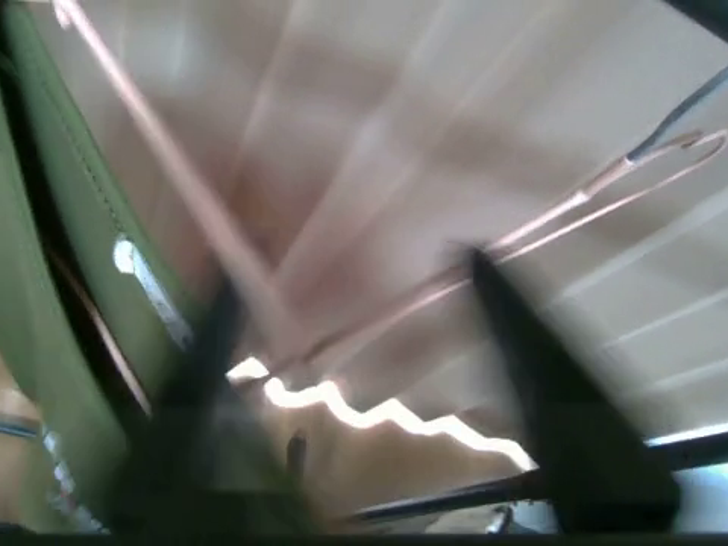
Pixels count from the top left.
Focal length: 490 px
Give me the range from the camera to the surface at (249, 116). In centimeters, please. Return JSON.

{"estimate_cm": 49.9}

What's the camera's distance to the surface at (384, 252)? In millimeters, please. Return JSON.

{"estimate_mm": 669}

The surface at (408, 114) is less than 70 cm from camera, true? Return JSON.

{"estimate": true}

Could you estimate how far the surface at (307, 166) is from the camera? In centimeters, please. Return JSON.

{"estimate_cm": 54.8}

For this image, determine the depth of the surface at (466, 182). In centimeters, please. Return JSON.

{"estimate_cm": 55.3}

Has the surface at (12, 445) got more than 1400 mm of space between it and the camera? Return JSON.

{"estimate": false}

